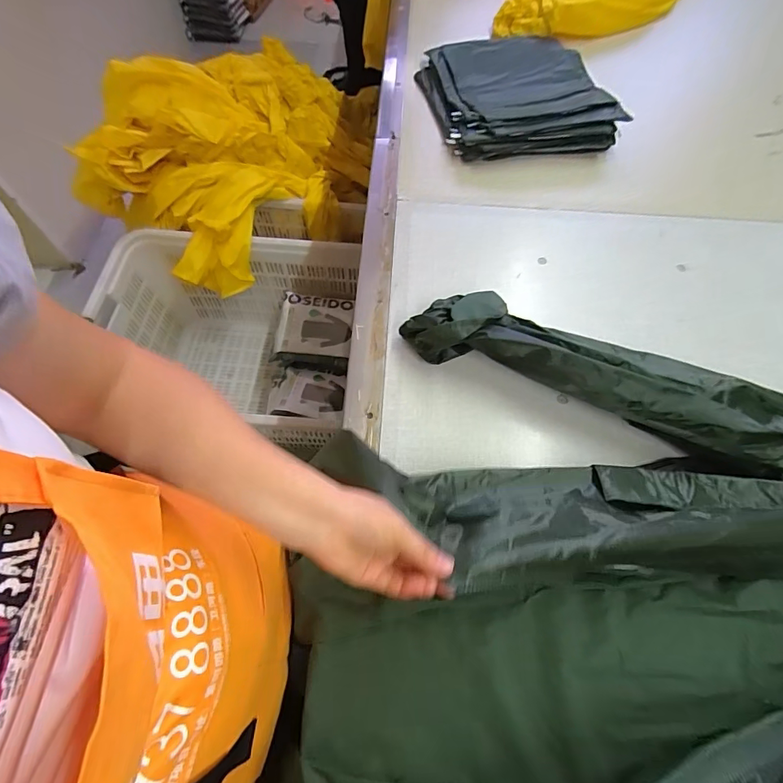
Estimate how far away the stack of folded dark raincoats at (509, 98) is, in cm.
81.6
